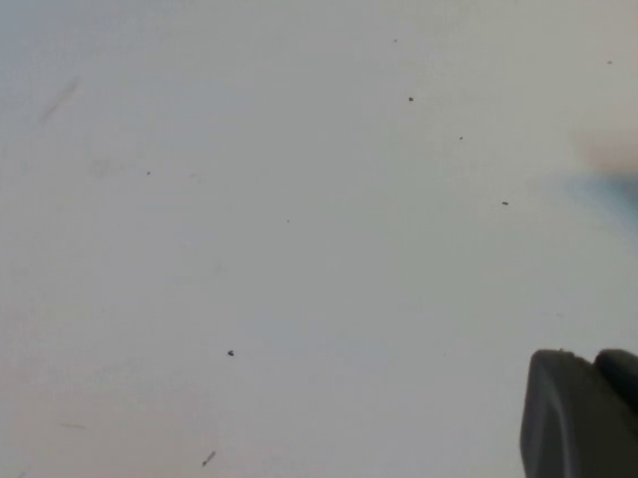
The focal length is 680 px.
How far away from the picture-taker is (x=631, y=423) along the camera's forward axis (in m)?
0.08

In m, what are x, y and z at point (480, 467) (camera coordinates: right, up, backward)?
(0.054, -0.076, -0.225)

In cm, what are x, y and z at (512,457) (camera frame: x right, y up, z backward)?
(6.5, -7.4, -22.8)

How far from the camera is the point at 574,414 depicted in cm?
8.4

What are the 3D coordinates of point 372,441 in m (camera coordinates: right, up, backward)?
(0.019, -0.071, -0.235)

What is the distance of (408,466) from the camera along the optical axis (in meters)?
0.23

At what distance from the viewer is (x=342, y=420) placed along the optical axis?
242 millimetres

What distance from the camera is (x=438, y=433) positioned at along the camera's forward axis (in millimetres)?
235

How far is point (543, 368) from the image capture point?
10.4cm

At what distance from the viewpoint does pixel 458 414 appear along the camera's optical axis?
0.24 metres

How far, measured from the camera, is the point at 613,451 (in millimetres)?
75

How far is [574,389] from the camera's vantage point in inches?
3.61
